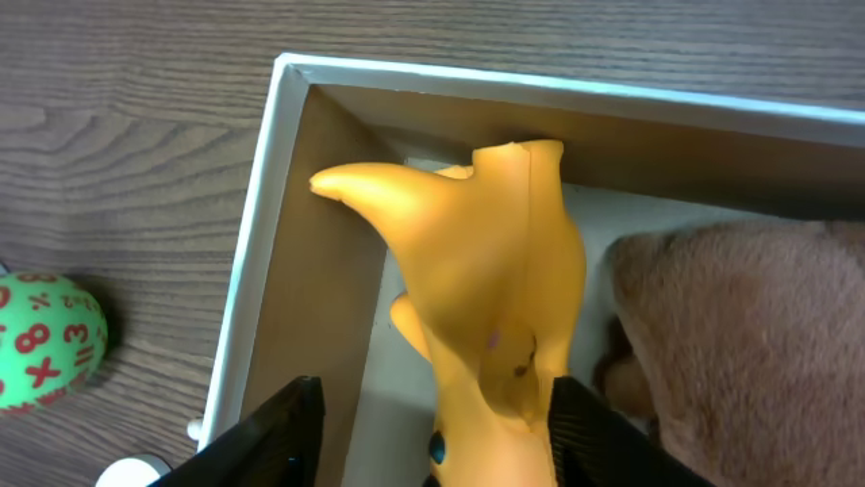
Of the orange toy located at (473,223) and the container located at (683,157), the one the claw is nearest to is the orange toy.
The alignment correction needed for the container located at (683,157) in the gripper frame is 7 centimetres right and 4 centimetres up.
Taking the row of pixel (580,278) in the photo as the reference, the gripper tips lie below it.
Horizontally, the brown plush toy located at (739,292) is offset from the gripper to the right.
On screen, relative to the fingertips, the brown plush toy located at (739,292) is higher.
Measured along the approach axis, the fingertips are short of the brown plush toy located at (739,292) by 2 centimetres.
